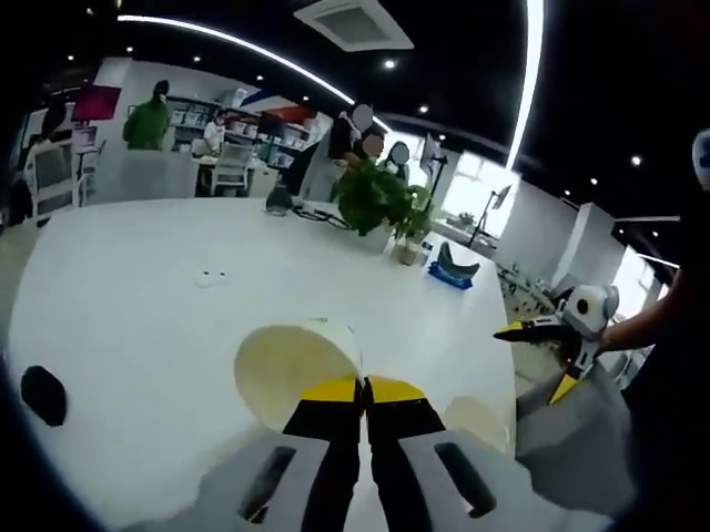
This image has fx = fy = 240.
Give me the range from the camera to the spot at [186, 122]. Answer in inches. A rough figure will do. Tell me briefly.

Approximately 120 inches.

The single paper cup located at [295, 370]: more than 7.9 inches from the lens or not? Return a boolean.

False

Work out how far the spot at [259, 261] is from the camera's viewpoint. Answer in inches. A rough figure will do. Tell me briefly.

Around 20 inches.

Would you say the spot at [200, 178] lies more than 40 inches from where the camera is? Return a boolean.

True

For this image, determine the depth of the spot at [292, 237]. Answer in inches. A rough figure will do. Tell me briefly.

28 inches or so.

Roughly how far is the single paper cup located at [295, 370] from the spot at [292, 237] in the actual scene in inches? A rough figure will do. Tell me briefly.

Straight line: 25 inches.

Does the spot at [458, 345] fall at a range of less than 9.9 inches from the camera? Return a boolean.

False

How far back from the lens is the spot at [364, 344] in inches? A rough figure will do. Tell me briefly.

Maybe 15 inches.

